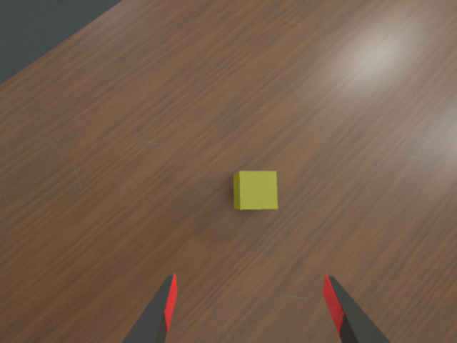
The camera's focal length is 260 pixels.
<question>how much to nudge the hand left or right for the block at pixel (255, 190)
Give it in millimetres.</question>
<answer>About 13 millimetres to the right.</answer>
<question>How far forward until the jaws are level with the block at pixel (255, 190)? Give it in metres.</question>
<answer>0.118 metres more.</answer>
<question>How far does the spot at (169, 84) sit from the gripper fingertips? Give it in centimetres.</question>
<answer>22.8 centimetres from the fingertips.</answer>
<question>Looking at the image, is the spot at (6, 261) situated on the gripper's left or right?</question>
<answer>Going by the photo, left.</answer>
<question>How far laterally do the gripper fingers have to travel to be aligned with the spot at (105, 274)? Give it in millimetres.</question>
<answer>My estimate is 133 millimetres to the left.</answer>
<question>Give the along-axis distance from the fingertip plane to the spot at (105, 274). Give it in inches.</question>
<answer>Something like 3.5 inches.</answer>
